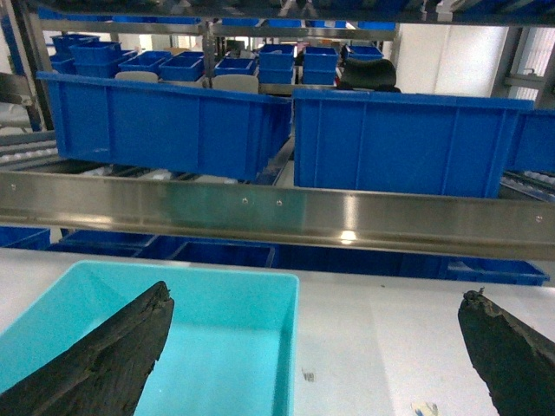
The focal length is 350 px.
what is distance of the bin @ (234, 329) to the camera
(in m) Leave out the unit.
0.502
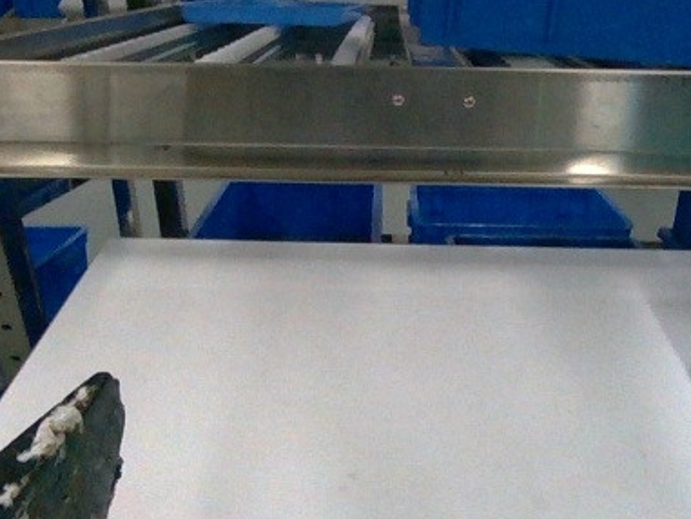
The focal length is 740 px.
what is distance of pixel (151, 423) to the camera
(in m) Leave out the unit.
0.484
